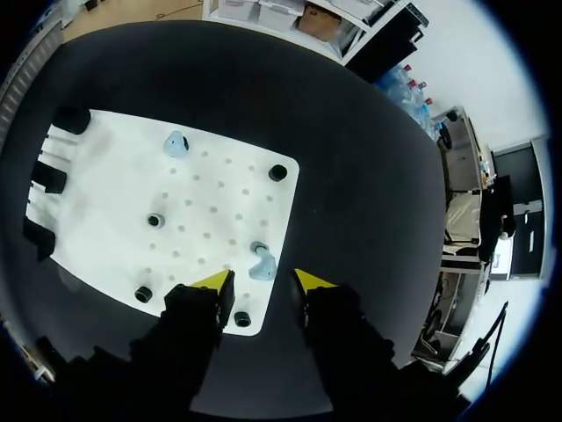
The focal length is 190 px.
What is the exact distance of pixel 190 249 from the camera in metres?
0.126

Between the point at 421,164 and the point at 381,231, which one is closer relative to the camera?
the point at 381,231

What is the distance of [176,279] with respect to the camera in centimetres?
12.0

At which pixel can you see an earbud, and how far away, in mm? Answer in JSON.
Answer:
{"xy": [262, 262], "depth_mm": 110}

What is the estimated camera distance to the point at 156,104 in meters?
0.131

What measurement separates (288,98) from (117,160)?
0.566 ft

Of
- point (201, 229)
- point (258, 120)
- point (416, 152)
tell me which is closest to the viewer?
point (201, 229)

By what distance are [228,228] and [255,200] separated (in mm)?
30

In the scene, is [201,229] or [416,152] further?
[416,152]

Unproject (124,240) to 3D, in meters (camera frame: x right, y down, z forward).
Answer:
(-0.113, 0.028, 0.110)

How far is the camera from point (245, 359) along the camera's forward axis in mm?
132

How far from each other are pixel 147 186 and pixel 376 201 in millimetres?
228

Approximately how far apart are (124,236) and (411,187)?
0.347 meters

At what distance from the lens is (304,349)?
14.9 centimetres

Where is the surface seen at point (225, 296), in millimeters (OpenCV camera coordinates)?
(-22, 46, 84)

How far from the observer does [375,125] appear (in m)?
0.206

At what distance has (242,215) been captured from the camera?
0.460 ft

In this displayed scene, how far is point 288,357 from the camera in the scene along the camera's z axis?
0.471 feet
